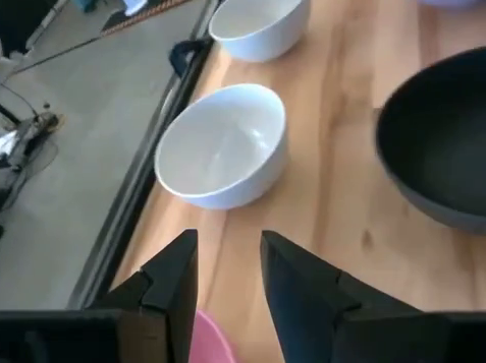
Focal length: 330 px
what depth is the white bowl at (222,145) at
In this image, the depth of the white bowl at (222,145) is roughly 17.0 in.
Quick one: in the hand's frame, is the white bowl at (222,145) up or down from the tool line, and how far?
The TCP, moving up or down in the gripper's own frame to center on the white bowl at (222,145), needs to go 1.6 in down.
